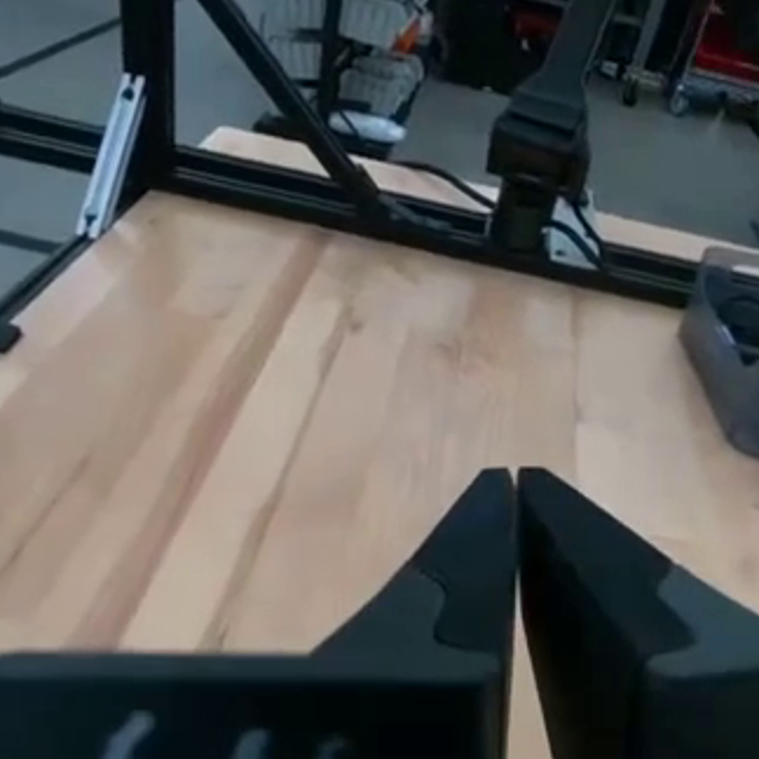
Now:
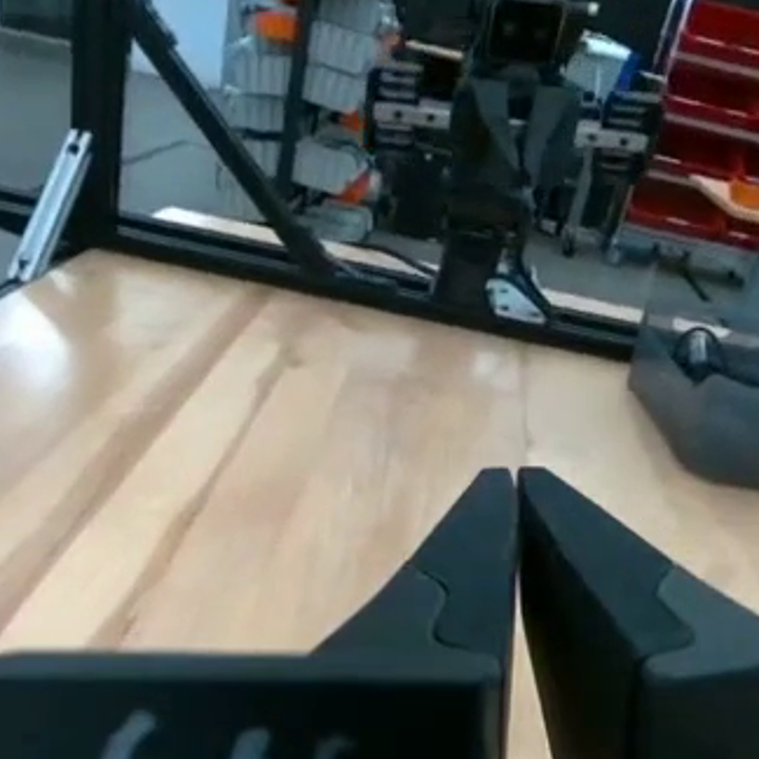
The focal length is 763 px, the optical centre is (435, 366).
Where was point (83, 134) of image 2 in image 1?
[136, 79]
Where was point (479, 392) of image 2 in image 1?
[532, 353]
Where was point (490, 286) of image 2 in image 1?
[546, 232]
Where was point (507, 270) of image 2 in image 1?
[562, 216]
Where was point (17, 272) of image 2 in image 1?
[85, 229]
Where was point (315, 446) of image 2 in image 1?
[376, 428]
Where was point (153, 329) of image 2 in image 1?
[218, 292]
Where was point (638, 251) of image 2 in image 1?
[704, 98]
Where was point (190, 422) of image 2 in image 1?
[261, 405]
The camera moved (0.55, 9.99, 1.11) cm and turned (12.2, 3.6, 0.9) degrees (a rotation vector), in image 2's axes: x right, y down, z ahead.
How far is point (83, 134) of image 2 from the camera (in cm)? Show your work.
Same point in image 1: (136, 79)
Lens distortion: small
Without the rotation = (136, 79) rotated by (-12.2, -3.6, -0.9) degrees = (94, 253)
Shift in y = 253 - 134 = 119 px
Pixels from centre = 253 - 366 = -113 px
Depth = (focal length * move down - pixels from centre * move ahead) / shift = (763 * 9.99 - (-113) * 1.11) / 119 = (7622.37 - (-125.43)) / 119 = 7747.8 / 119 = 65.1 cm
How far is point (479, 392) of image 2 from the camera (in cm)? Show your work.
Same point in image 1: (532, 353)
Lens distortion: small
Without the rotation = (532, 353) rotated by (-12.2, -3.6, -0.9) degrees = (486, 516)
Shift in y = 516 - 392 = 124 px
Pixels from centre = 516 - 366 = 150 px
Depth = (focal length * move down - pixels from centre * move ahead) / shift = (763 * 9.99 - 150 * 1.11) / 124 = (7622.37 - 166.5) / 124 = 7455.87 / 124 = 60.1 cm
